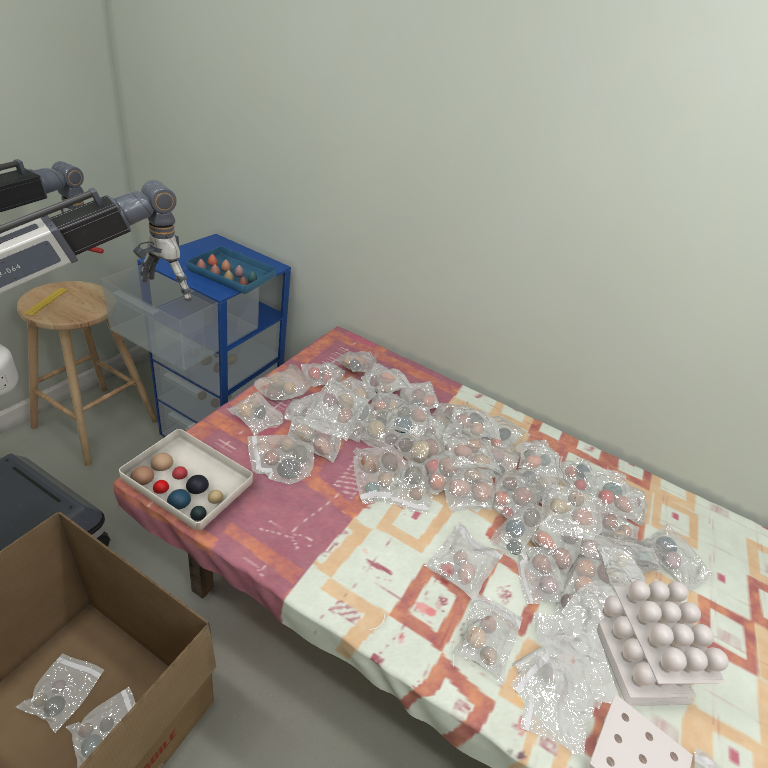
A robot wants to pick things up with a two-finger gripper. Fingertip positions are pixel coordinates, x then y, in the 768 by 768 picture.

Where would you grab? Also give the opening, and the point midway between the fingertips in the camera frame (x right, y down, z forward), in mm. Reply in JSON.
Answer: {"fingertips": [[462, 630], [486, 651]], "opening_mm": 61, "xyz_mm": [191, 542, 1041]}

